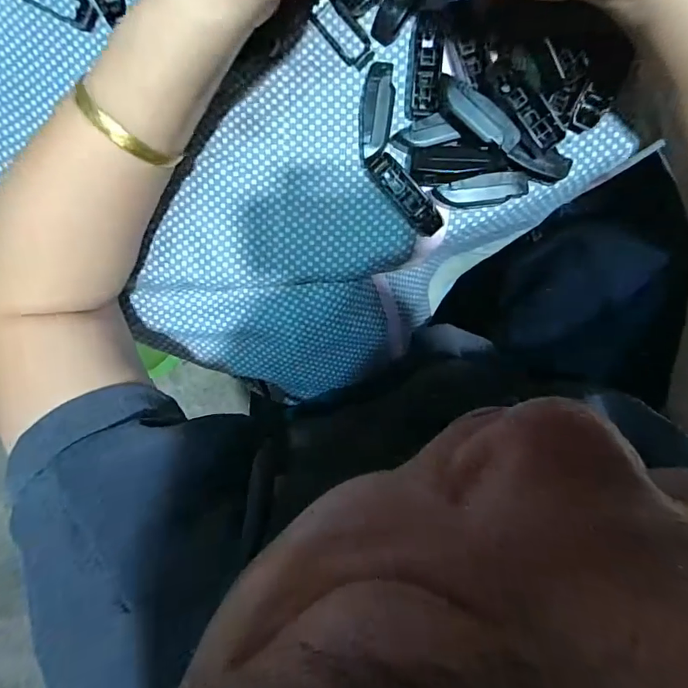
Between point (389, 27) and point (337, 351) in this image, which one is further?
point (337, 351)

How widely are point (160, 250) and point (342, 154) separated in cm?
13.6

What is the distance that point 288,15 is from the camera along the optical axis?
27.8 cm

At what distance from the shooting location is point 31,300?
26.3 cm

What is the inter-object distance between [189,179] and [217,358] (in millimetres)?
149

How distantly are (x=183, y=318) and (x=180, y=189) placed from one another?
0.097 metres

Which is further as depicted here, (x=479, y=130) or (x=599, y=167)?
(x=599, y=167)

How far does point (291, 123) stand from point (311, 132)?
14 millimetres

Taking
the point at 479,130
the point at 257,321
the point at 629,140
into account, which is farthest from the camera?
the point at 257,321

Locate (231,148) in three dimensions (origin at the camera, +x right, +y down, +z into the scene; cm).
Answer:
(-7.1, -12.4, 29.3)

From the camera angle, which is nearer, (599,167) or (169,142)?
(169,142)

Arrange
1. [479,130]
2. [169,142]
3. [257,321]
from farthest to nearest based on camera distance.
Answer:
[257,321] → [479,130] → [169,142]

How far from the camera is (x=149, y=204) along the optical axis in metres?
0.268

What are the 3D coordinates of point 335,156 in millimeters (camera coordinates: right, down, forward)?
(-5, -118, 291)

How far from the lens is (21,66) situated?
299 mm

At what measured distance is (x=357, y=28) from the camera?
0.276m

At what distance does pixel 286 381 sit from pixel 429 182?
0.713ft

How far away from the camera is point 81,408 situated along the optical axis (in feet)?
0.772

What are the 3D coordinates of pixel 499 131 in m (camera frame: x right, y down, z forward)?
(0.084, -0.115, 0.249)

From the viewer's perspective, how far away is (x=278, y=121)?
0.950 ft

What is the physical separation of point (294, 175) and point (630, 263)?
260 millimetres

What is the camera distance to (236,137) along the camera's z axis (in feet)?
0.956

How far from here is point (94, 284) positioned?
278mm
